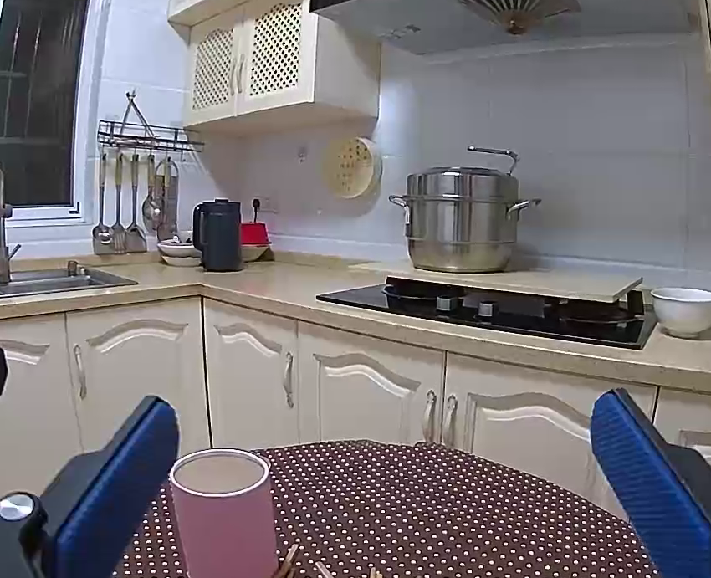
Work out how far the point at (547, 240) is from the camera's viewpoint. ~1.34 meters.
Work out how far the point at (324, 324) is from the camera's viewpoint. ~1.14 meters.
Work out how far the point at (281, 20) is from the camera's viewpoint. ~1.49 meters.
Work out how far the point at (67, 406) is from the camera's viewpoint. ~1.14 meters.
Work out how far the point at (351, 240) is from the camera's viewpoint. ~1.79 meters.
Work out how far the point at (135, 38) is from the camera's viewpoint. ~1.67 meters.
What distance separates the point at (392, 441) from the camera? ~1.05 meters.
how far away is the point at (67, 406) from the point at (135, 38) ~1.35 meters.
